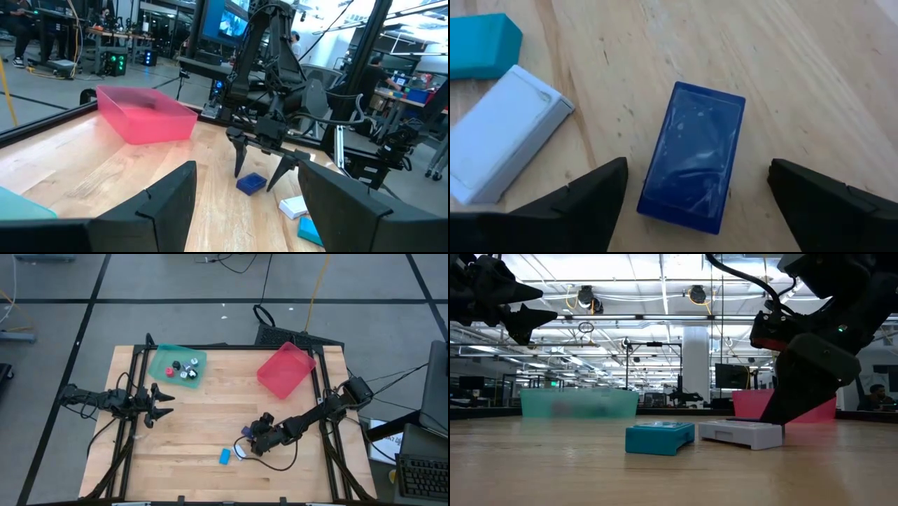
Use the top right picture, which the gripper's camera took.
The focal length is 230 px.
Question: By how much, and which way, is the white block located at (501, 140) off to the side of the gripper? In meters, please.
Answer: left: 0.090 m

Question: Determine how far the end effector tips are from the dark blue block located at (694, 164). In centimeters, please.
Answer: 1.6 cm

